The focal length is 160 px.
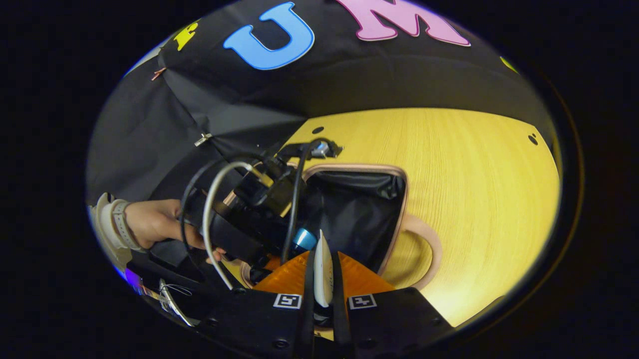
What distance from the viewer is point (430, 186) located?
281 millimetres

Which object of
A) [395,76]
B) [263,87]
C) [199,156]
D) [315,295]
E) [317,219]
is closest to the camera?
[315,295]

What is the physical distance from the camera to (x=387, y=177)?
0.25 meters

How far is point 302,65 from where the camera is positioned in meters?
0.41

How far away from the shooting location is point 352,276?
0.09 metres

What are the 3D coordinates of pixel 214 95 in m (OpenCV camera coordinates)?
(-0.542, -0.506, 0.561)

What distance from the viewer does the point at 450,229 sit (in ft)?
0.66

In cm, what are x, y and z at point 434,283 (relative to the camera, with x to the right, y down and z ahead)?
(18.1, 18.2, 15.6)

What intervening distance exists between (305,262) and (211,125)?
86.8cm

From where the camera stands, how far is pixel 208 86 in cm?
50.3

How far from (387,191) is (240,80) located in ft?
2.45

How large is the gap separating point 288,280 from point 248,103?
0.86 metres

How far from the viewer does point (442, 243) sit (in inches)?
7.68

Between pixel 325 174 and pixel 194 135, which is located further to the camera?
pixel 194 135

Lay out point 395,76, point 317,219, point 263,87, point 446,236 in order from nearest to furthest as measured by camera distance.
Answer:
1. point 446,236
2. point 317,219
3. point 395,76
4. point 263,87

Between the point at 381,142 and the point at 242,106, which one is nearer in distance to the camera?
the point at 381,142

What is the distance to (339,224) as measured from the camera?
286 millimetres

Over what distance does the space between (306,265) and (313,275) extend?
0.02 meters

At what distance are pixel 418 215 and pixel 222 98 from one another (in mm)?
945

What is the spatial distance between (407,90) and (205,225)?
0.62 metres

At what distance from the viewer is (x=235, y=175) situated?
0.81 m

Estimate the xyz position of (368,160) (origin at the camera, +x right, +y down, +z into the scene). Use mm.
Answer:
(129, -69, 414)

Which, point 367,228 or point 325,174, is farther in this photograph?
point 325,174
